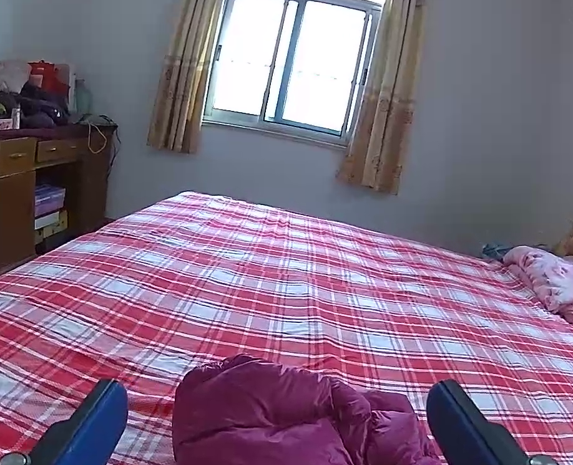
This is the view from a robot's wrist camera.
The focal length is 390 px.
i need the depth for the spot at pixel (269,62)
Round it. 2.36 m
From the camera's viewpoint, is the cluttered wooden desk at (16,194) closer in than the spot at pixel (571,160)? yes
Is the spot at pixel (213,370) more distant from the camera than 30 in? no
